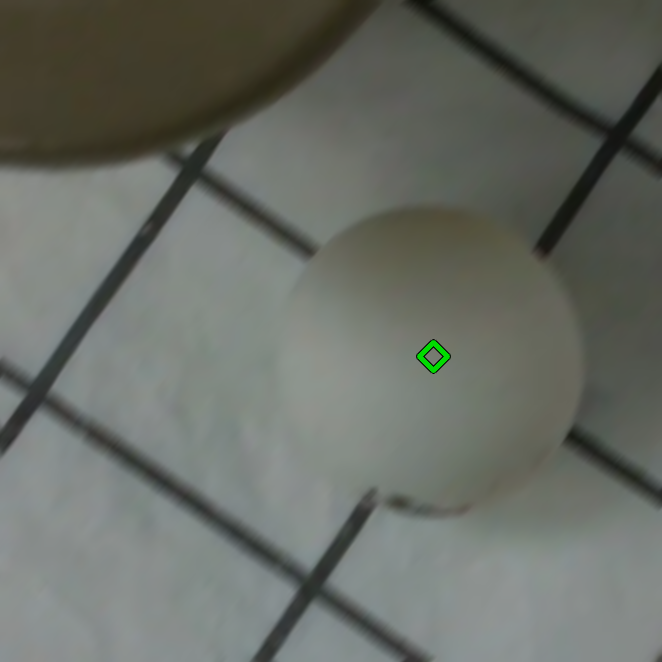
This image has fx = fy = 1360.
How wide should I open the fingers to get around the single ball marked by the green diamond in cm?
about 4.0 cm
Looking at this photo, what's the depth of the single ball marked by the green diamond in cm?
about 16.4 cm
